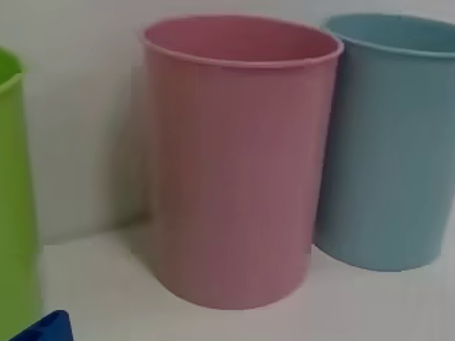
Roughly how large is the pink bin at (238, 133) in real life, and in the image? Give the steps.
Real span ≈ 26.7 cm
Edge pixels: (242, 16), (242, 307)
Span in the image = 307 - 16 = 291 px
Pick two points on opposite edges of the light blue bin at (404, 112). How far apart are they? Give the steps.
Real span ≈ 26.3 cm
Edge pixels: (398, 269), (411, 17)
Span in the image = sqrt((411 - 398)^2 + (269 - 17)^2) = 252 px
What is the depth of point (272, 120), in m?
0.41
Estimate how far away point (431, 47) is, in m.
0.58
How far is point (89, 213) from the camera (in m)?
0.56
